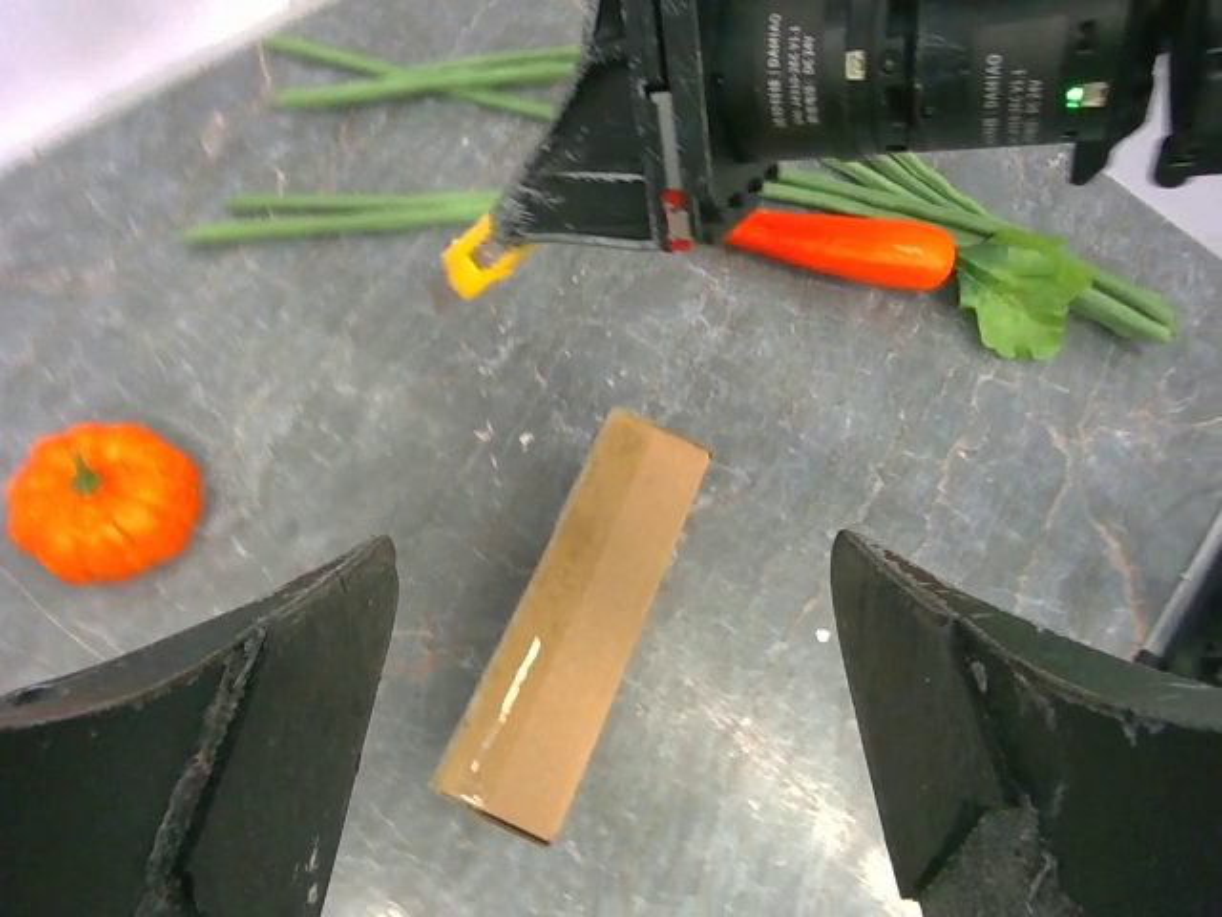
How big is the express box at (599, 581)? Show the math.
Real size ≈ 17.7 cm
Opposite edges: (490, 816), (669, 432)
Apparent size = sqrt((669 - 490)^2 + (816 - 432)^2) = 424 px
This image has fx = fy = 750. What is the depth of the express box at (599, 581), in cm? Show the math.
Depth = focal length * real size / apparent size = 750 * 17.7 / 424 = 31.3 cm
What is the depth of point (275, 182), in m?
0.482
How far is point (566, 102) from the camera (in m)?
0.252
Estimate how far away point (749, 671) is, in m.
0.407
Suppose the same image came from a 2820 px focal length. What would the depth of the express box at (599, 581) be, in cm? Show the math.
Depth = focal length * real size / apparent size = 2820 * 17.7 / 424 = 117.7 cm
